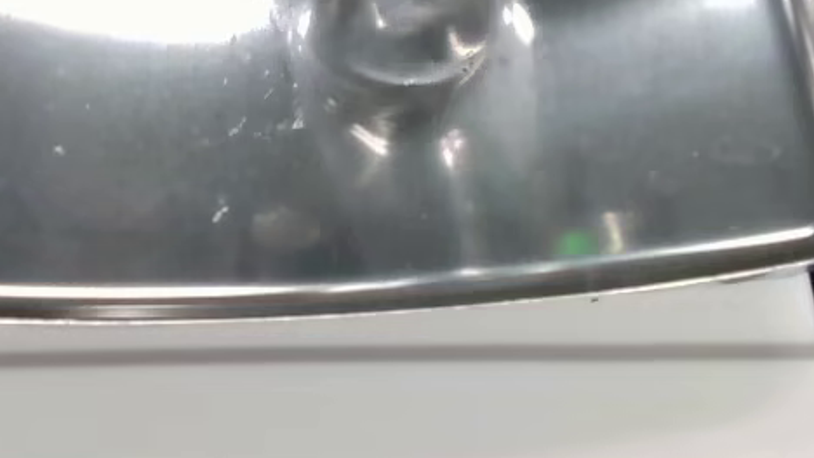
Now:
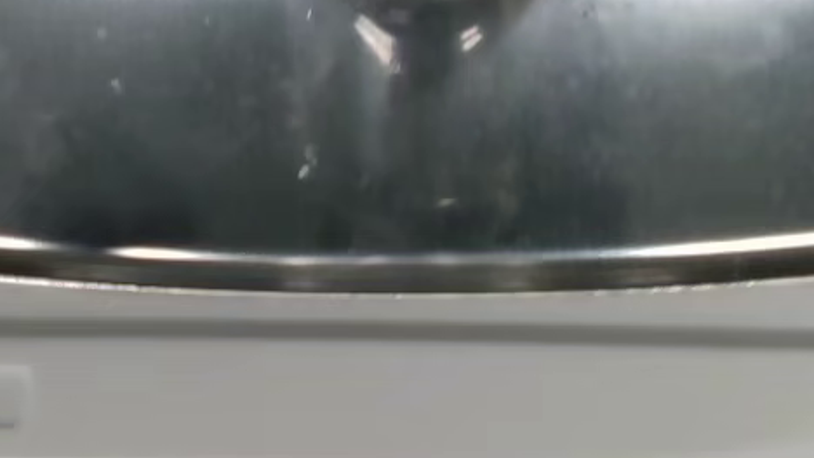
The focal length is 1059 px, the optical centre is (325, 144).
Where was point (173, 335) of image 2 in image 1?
[110, 366]
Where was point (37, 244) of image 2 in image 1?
out of view
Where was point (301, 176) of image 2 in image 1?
[215, 220]
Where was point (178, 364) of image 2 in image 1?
[114, 391]
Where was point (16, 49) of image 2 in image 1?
out of view
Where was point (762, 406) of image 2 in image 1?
[622, 412]
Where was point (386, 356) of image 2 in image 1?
[294, 378]
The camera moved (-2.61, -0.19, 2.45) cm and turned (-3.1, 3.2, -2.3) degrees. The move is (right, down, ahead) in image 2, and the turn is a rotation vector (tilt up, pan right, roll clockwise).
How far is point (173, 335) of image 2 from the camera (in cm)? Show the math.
In image 1: (110, 366)
Lens distortion: small
With the camera's turn undone = (110, 366) rotated by (3.1, -3.2, 2.3) degrees = (42, 299)
Shift in x = 42 - 173 = -131 px
Pixels from centre = 42 - 325 = -283 px
Depth = (focal length * move right - pixels from centre * move ahead) / shift = (1059 * (-2.61) - (-283) * 2.45) / (-131) = (-2763.99 - (-693.35)) / (-131) = -2070.64 / (-131) = 15.8 cm
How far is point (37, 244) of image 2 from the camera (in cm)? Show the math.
In image 1: out of view, so can't triangulate
Depth ~ 15.3 cm
